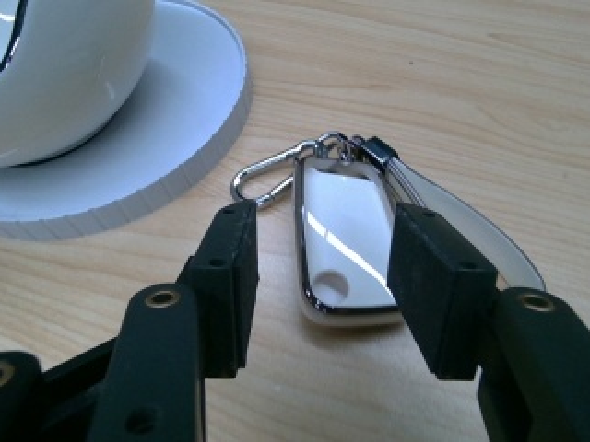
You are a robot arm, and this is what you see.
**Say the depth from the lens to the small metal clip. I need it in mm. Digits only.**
180

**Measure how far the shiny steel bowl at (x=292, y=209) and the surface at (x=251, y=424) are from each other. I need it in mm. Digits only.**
shiny steel bowl not found

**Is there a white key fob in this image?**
yes

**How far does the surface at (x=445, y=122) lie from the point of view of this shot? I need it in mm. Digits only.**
193

